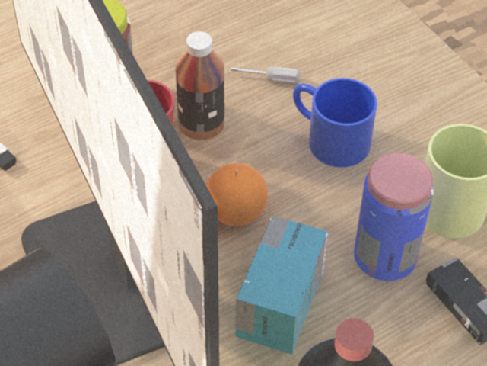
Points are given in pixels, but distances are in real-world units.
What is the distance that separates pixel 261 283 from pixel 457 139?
307 millimetres

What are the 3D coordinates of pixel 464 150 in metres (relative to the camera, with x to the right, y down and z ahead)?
(0.264, -0.039, 1.314)

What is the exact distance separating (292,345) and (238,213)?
17.4 cm

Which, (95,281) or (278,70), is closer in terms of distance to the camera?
(95,281)

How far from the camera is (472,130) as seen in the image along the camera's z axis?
4.215 feet

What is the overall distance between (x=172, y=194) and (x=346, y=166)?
594 millimetres

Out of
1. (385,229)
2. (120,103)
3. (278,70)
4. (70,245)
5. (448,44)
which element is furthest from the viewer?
(448,44)

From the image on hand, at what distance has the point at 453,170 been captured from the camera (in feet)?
4.412

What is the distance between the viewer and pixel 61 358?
0.642 metres

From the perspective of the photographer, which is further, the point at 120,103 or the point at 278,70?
the point at 278,70

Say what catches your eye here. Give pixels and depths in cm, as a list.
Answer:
- monitor [125, 190]: 99.7 cm
- jar [393, 216]: 117.7 cm

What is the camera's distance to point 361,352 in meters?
0.866

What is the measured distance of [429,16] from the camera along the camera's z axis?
2.699m

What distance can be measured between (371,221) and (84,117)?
33.9 cm

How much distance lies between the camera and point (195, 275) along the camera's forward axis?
0.835 m

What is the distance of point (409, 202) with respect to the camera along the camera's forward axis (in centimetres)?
116.2

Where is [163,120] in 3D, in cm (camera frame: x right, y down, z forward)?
(-5.7, -4.4, 78.5)

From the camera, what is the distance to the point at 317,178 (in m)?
1.373
